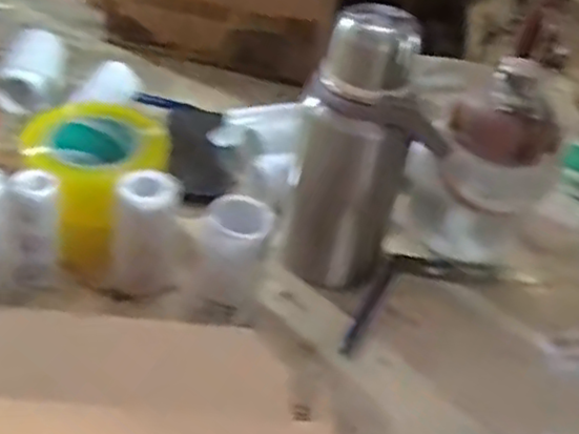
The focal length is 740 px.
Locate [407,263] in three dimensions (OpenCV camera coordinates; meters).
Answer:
(0.112, 0.044, 0.716)

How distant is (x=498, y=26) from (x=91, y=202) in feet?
7.077

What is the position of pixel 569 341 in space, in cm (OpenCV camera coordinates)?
(24.1, 10.7, 66.3)

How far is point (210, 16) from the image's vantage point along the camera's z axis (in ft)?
3.322

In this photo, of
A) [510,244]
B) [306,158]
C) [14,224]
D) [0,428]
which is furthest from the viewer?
[510,244]

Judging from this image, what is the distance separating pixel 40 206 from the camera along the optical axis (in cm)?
57.6

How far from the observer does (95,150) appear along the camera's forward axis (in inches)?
26.18

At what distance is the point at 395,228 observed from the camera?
761 millimetres

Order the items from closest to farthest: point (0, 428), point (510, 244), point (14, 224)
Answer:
1. point (0, 428)
2. point (14, 224)
3. point (510, 244)

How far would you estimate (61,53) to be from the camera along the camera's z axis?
0.879 meters

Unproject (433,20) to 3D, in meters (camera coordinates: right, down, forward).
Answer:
(0.505, -0.691, 2.602)

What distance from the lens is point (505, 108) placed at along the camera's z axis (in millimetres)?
639

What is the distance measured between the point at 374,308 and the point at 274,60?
0.514 metres

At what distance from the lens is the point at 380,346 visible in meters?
0.633

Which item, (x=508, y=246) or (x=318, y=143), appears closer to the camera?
(x=318, y=143)

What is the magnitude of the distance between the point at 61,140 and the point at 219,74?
442mm

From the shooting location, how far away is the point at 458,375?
625 mm

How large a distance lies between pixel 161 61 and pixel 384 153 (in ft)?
1.636

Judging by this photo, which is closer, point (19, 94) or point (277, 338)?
point (277, 338)

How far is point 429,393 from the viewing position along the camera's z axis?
1.984 ft

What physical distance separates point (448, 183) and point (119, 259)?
0.978ft

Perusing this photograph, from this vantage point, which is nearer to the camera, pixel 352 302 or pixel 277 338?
pixel 277 338

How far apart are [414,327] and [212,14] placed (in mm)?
562
